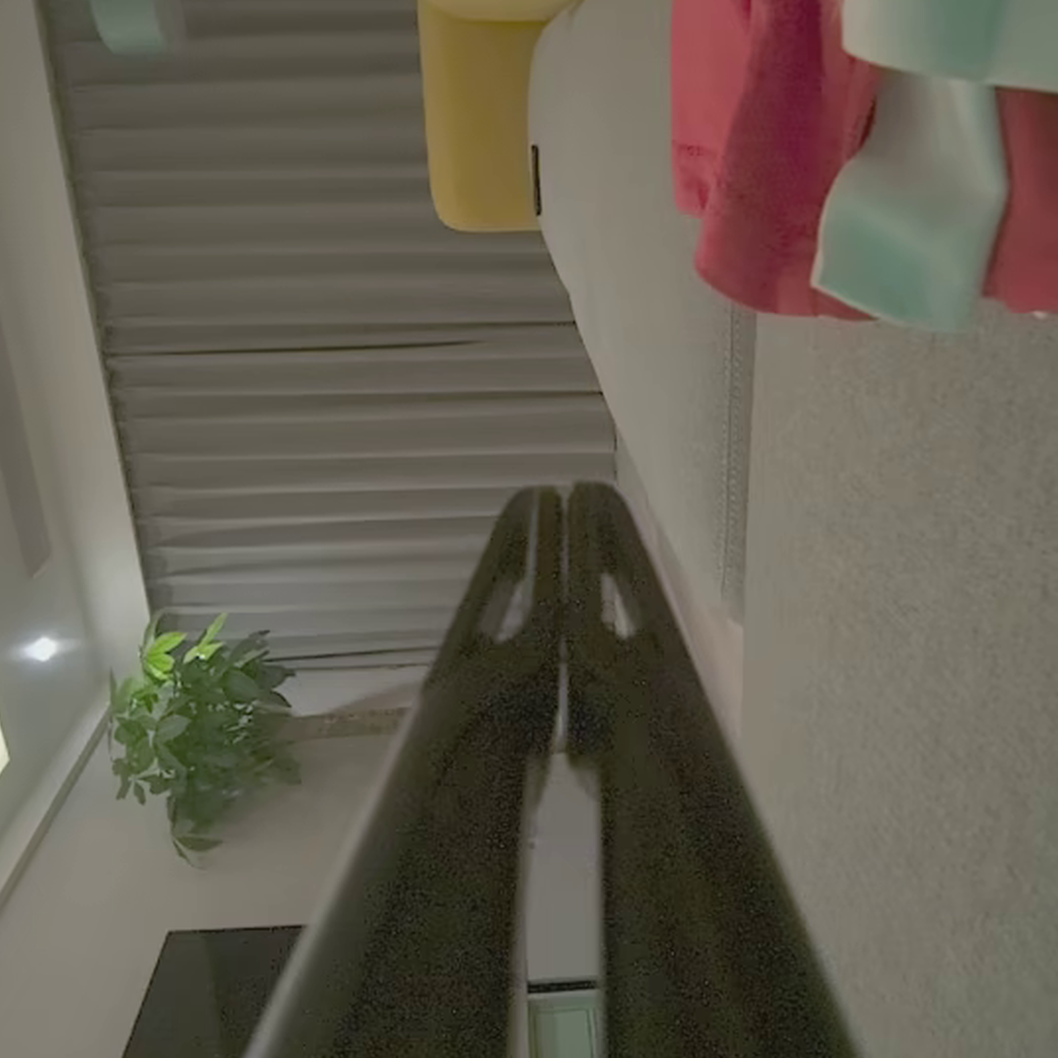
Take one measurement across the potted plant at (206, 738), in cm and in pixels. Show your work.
Physical span ≈ 59.4 cm
Edges: (112, 746), (281, 732)
Span in pixels = √((281 - 112)² + (746 - 732)²) = 170 px
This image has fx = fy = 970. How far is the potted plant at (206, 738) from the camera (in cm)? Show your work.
Distance = focal length · physical span / span in pixels = 970 · 59.4 / 170 = 338.9 cm
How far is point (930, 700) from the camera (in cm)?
24.0
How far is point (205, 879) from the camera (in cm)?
327.4
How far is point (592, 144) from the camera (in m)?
1.119
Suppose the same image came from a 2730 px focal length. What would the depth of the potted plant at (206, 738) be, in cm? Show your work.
Distance = focal length · physical span / span in pixels = 2730 · 59.4 / 170 = 953.9 cm
